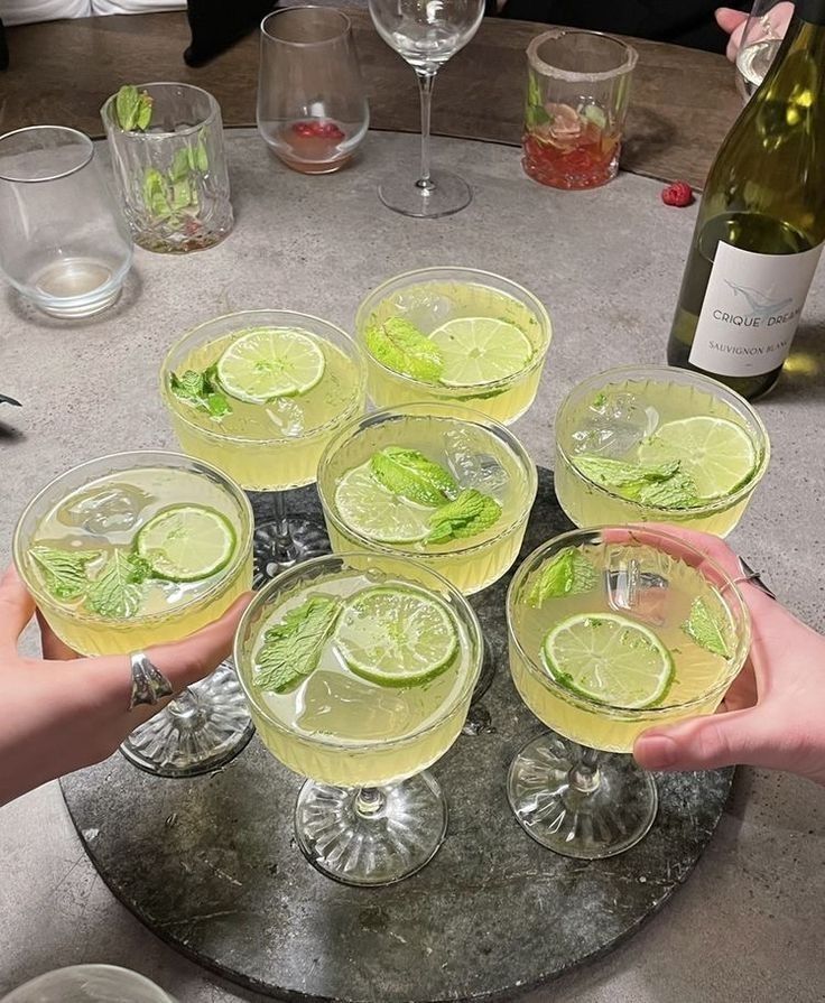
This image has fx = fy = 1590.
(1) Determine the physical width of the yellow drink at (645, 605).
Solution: 4.0 inches
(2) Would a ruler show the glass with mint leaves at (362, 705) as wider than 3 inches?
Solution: yes
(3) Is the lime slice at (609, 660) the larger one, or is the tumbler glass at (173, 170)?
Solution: the tumbler glass
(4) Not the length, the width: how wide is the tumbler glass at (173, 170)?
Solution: 2.7 inches
